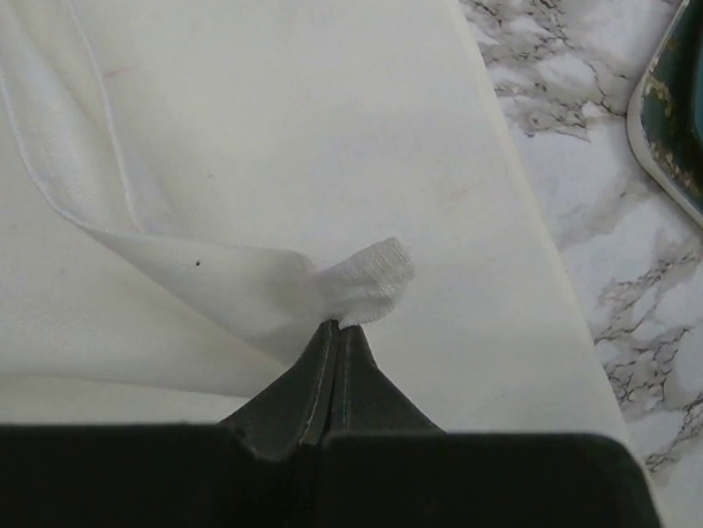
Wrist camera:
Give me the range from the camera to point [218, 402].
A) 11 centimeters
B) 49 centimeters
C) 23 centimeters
C) 23 centimeters
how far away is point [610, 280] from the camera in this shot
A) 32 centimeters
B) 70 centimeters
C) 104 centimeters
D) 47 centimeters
A) 32 centimeters
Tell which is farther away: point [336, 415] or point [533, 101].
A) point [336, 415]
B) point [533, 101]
B) point [533, 101]
